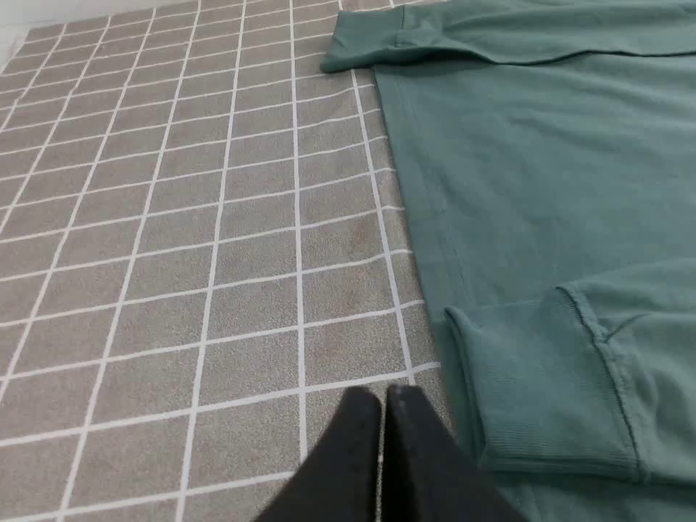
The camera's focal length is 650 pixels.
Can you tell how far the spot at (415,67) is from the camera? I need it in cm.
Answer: Approximately 50.0 cm.
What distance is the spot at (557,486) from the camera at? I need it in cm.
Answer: Approximately 23.0 cm.
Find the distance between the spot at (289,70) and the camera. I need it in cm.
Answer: Approximately 53.1 cm.
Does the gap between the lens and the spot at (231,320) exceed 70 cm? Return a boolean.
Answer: False
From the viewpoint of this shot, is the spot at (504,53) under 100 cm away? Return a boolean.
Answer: True
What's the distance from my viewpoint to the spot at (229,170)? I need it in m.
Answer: Approximately 0.427 m.
